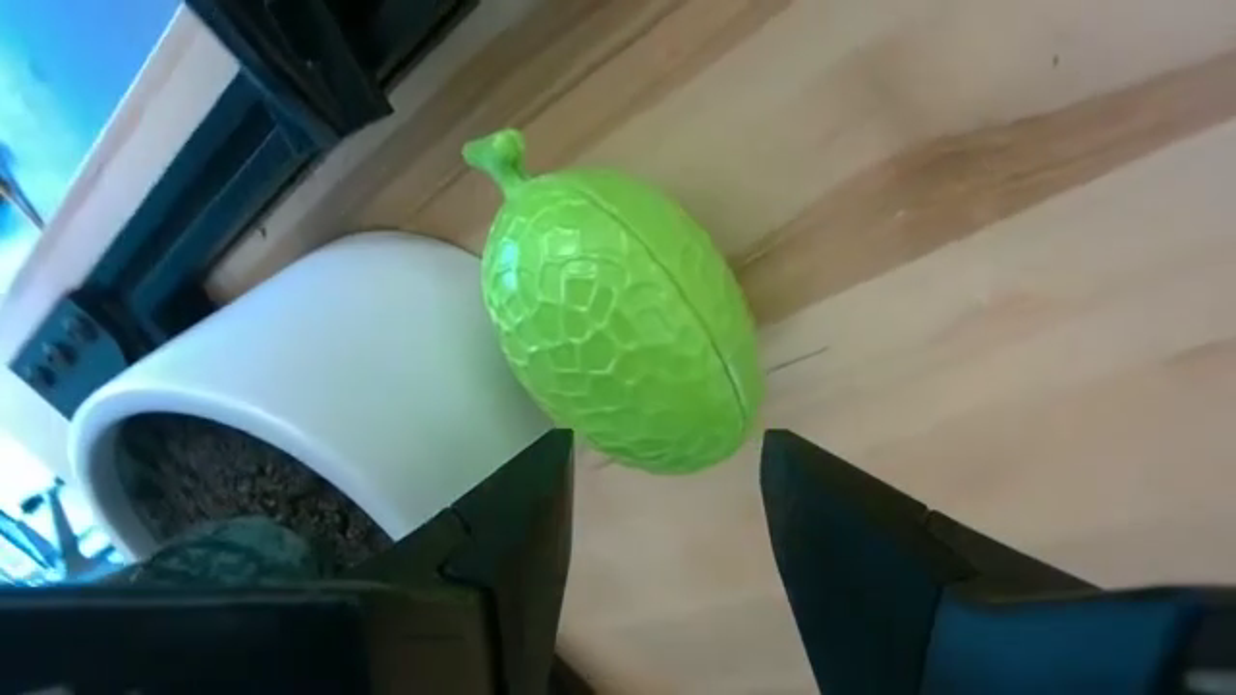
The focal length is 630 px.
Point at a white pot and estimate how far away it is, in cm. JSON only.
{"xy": [344, 363], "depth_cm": 12.0}
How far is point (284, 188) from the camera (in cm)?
16.1
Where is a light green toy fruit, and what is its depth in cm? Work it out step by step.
Pixel: (620, 315)
Endpoints: (563, 173), (682, 472)
Apparent span = sqrt((682 - 563)**2 + (472 - 173)**2) = 322 px
Physical span ~ 6.2 cm
Distance from the camera = focal length * physical span / apparent span = 630 * 6.2 / 322 = 12.1 cm
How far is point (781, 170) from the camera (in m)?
0.129
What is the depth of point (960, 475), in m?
0.155
